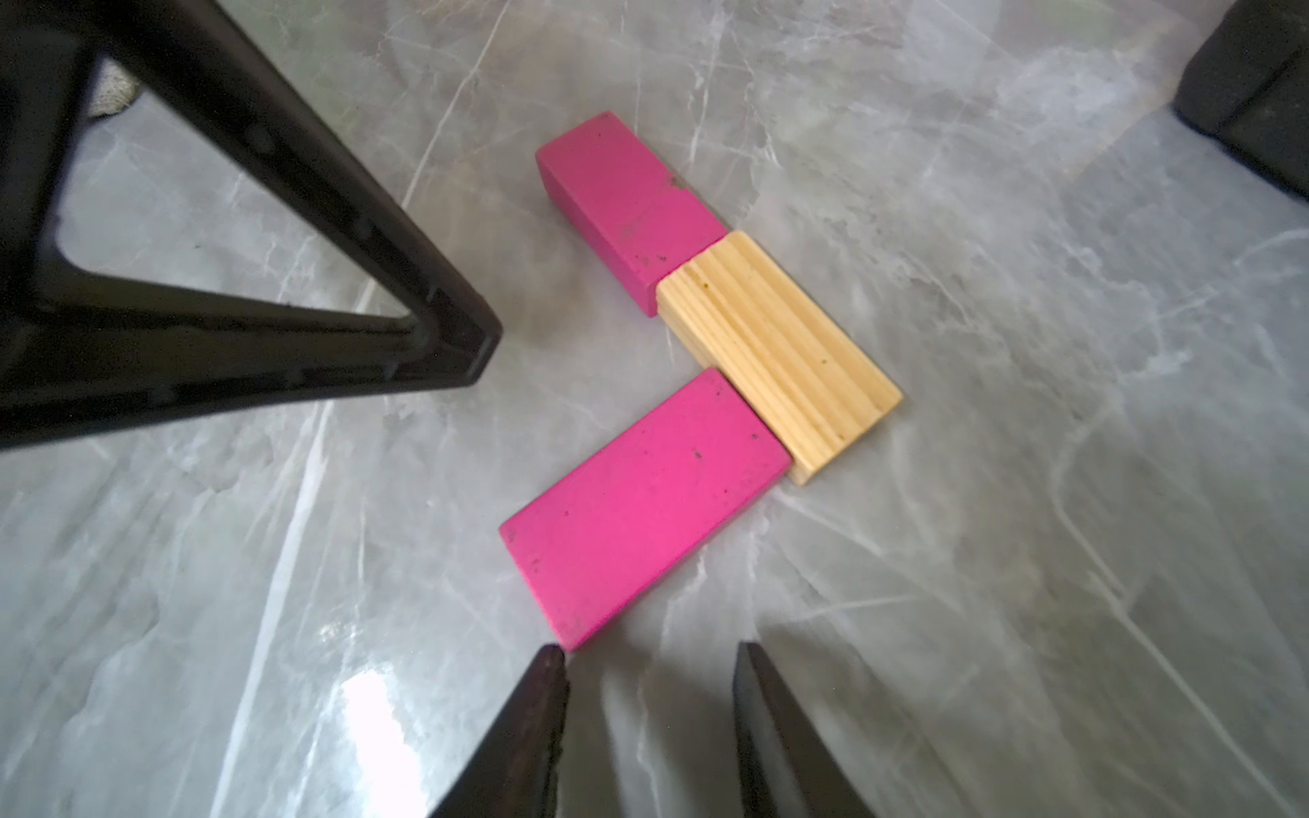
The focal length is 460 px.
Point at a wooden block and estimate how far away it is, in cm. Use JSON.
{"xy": [747, 322], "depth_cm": 11.5}
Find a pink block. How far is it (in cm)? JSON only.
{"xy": [602, 535], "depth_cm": 9.7}
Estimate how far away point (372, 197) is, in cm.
6.7
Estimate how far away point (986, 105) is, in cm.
15.8
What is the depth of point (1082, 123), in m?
0.153
